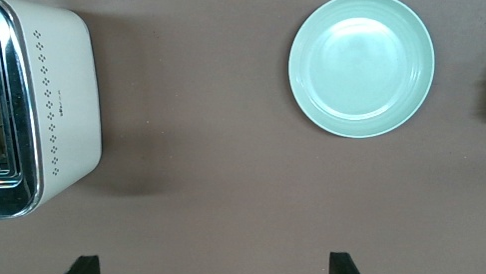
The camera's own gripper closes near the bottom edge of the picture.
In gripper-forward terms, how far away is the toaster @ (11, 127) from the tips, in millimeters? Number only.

249

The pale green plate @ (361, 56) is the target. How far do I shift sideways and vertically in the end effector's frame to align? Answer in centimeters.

right by 17.9 and up by 11.2

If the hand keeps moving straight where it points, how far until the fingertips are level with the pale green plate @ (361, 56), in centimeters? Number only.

39.3

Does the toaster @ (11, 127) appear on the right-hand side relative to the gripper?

no

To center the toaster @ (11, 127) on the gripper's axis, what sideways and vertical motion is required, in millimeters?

left by 236 and up by 28

